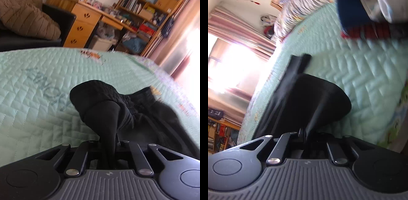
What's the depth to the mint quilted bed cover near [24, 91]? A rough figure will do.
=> 18 centimetres
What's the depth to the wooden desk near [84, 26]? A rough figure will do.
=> 112 centimetres
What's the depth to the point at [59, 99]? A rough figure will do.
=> 22 centimetres
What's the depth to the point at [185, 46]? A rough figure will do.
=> 172 centimetres
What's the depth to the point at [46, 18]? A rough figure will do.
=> 70 centimetres
